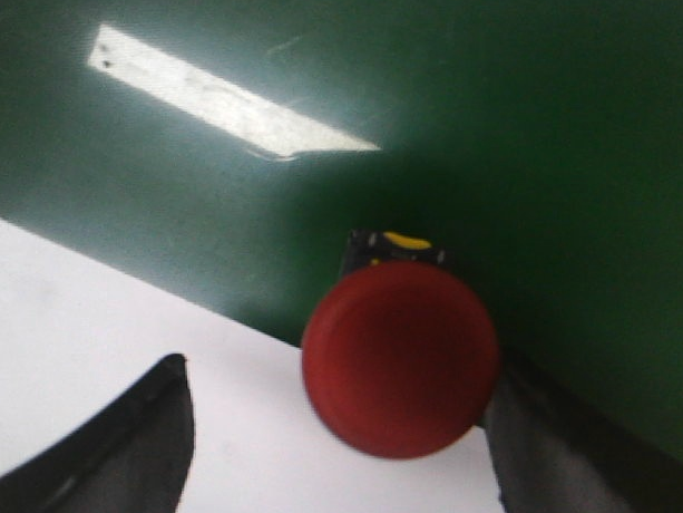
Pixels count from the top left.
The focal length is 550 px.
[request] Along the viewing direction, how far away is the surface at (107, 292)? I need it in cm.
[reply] 25.7cm.
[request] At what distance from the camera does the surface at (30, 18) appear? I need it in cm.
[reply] 17.1cm.
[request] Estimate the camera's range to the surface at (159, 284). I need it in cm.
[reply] 18.2cm.
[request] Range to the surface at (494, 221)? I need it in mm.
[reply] 175mm.
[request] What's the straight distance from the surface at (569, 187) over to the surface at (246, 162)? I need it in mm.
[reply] 102mm.
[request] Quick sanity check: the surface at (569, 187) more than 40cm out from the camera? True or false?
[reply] False.
